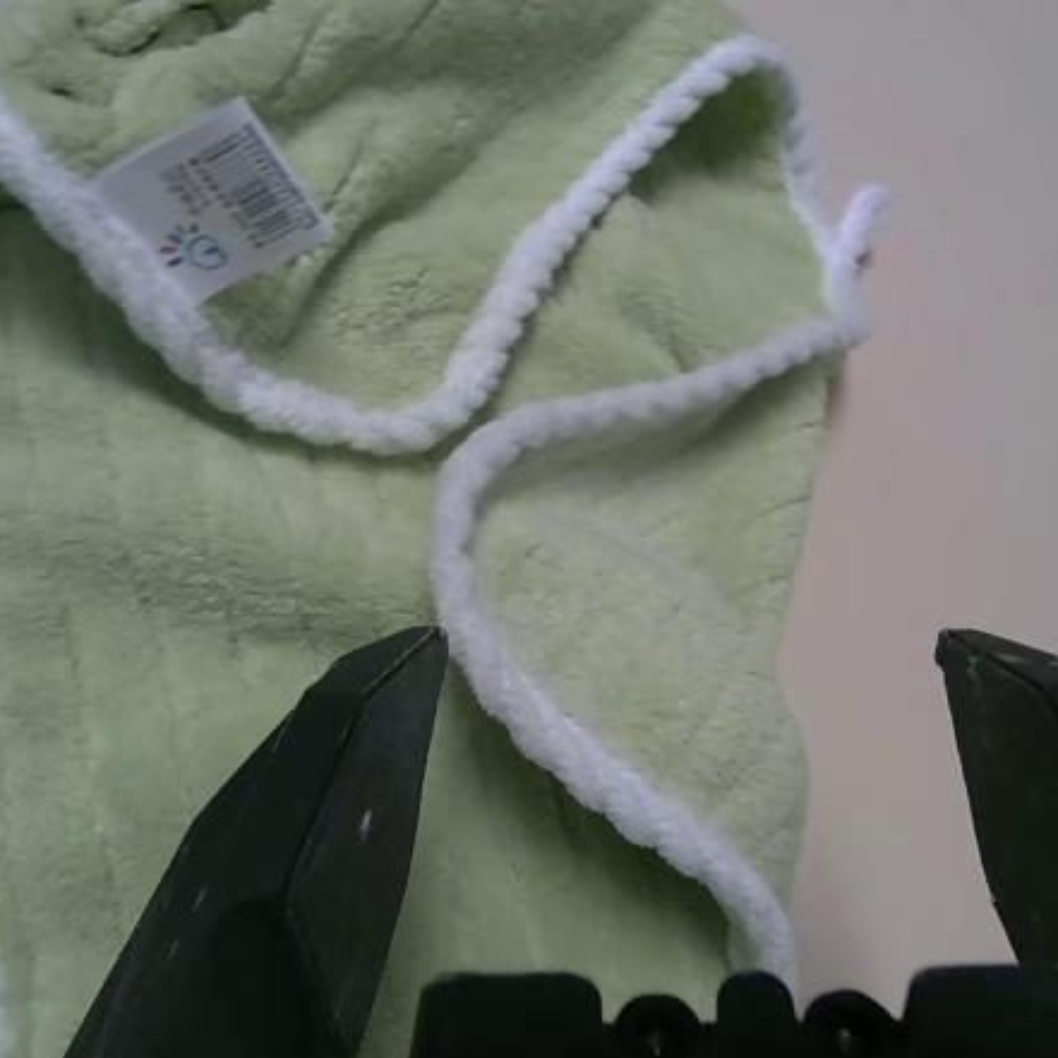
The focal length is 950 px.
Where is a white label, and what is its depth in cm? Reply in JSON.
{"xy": [217, 195], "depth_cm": 14.2}
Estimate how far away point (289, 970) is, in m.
0.081
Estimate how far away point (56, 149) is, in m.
0.140
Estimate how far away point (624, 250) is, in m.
0.214
